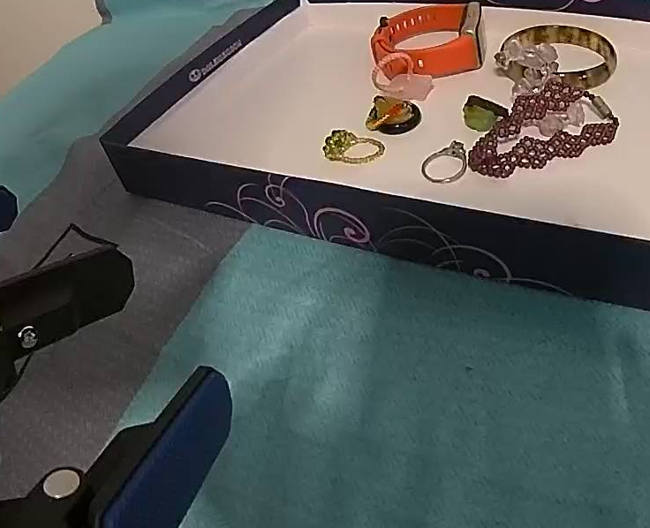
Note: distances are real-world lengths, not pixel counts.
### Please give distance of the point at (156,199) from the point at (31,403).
roughly 115 mm

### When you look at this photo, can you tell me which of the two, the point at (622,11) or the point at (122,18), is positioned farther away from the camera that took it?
the point at (122,18)

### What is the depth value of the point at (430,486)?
roughly 134 mm

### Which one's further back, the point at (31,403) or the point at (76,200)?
the point at (76,200)

